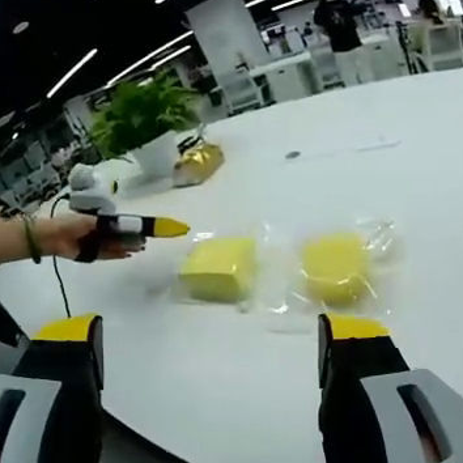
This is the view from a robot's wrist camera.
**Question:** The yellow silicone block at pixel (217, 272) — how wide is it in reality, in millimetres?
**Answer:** I'd estimate 95mm.

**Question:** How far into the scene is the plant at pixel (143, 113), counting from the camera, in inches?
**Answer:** Estimated at 31.0in.

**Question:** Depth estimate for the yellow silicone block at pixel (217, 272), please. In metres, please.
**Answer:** 0.323m or so.

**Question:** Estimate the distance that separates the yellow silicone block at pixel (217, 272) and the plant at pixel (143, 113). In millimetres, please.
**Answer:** I'd say 615mm.

